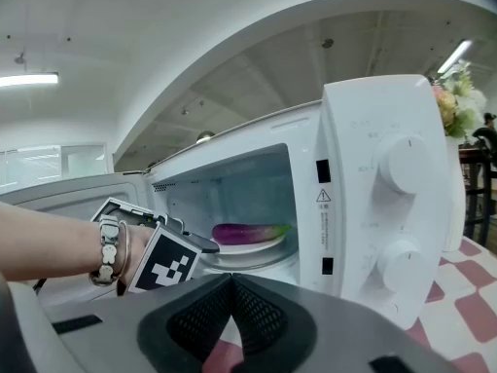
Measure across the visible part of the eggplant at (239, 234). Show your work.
Physical span ≈ 15.4 cm
Edge pixels: (212, 234), (283, 234)
Apparent span = 283 - 212 = 71 px
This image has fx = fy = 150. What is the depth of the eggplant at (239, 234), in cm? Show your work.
Depth = focal length · physical span / apparent span = 150 · 15.4 / 71 = 32.5 cm
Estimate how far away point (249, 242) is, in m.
0.29
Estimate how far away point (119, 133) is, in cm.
231.0
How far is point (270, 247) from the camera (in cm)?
26.6
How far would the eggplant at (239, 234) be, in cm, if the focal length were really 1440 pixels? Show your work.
Depth = focal length · physical span / apparent span = 1440 · 15.4 / 71 = 312.3 cm
